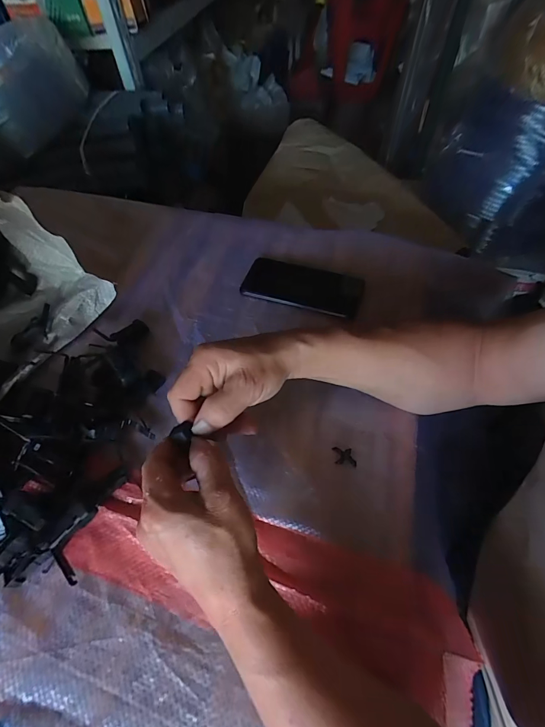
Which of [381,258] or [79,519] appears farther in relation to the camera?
[381,258]

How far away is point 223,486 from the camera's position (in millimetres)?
246

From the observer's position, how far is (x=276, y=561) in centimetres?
31.6

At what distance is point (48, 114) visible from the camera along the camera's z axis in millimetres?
710

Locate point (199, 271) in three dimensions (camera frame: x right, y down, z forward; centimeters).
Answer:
(-10.7, -13.4, 52.0)

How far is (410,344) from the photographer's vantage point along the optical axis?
0.34m

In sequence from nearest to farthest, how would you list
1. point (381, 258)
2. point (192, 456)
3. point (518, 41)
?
point (192, 456) → point (381, 258) → point (518, 41)

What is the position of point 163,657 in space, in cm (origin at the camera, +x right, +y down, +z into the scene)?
(-8.6, 23.0, 28.0)

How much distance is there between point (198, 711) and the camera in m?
0.26

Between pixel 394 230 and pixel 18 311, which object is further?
pixel 394 230

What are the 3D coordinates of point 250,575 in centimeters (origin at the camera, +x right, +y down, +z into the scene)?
(-1.4, 13.6, 22.8)

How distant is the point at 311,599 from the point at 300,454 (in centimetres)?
12.4

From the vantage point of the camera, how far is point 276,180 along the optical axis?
963mm

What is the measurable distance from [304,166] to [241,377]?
913 mm

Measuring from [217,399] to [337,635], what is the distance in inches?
8.18

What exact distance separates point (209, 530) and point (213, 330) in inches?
10.94

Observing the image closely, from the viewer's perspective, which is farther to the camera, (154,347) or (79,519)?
(154,347)

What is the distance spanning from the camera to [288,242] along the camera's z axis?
21.46 inches

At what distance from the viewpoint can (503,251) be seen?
85.9 centimetres

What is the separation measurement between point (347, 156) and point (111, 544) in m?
1.11

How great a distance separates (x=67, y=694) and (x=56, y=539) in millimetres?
110

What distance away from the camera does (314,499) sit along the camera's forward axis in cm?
33.8

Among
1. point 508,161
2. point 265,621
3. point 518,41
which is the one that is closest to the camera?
point 265,621
